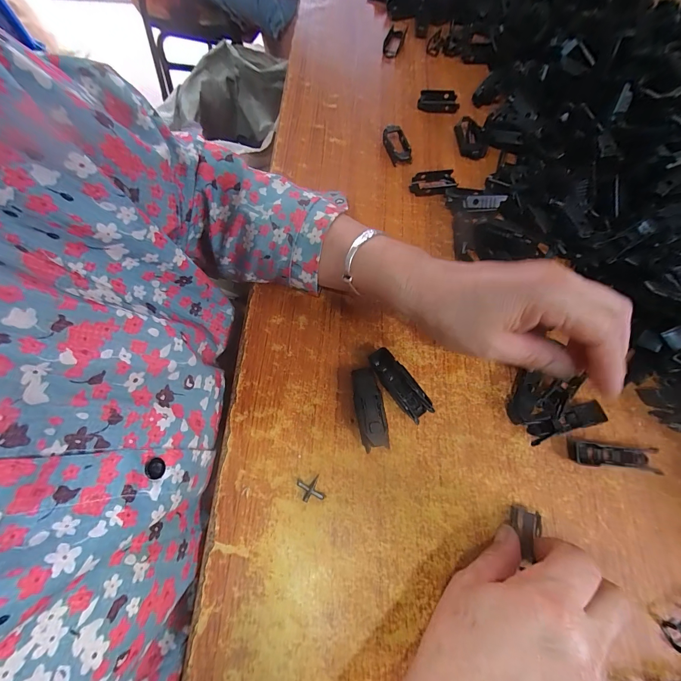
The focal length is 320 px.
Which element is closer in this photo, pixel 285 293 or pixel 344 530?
pixel 344 530

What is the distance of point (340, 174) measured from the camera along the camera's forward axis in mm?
366

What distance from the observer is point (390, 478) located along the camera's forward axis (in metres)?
0.256

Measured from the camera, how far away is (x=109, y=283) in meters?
0.198

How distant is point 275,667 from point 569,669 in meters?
0.175

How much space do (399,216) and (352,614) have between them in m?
0.350

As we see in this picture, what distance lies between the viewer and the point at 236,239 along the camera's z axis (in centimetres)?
26.6

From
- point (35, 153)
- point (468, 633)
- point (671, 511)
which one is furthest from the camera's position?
point (671, 511)

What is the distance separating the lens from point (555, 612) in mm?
161

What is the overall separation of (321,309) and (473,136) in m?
0.286

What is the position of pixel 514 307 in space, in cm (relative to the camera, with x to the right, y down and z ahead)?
(10.3, -2.0, 19.2)

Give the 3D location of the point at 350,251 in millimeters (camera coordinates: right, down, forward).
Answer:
(8, -67, 242)

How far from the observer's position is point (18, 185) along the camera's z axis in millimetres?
142

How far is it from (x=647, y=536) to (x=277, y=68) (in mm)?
761

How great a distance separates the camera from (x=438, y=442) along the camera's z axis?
0.267m

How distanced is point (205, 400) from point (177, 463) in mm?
50

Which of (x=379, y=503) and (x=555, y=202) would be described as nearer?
(x=379, y=503)

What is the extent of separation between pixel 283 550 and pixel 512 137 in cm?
46.6

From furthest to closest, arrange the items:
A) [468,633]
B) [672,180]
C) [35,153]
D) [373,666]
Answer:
[672,180] → [373,666] → [468,633] → [35,153]

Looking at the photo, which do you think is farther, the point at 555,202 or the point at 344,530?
the point at 555,202

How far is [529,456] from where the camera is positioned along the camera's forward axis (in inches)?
10.41

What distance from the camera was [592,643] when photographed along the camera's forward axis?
160 millimetres

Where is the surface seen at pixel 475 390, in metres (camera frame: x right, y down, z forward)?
(0.118, 0.044, 0.283)
